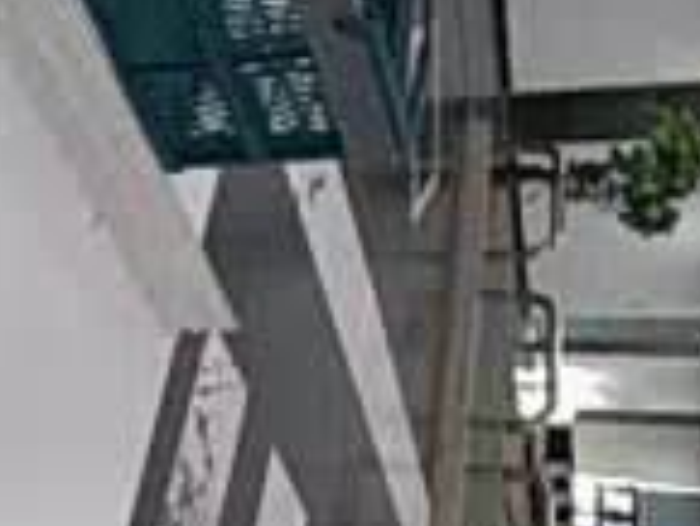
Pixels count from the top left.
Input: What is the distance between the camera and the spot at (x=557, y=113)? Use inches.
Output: 412.0 inches.
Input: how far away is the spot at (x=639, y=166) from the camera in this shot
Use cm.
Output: 875.3 centimetres.
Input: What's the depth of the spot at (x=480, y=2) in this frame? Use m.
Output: 9.474 metres.
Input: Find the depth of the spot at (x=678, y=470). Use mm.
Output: 11716 millimetres.
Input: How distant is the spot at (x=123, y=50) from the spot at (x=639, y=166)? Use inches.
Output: 334.7 inches.
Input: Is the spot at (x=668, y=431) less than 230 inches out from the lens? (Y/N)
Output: N.
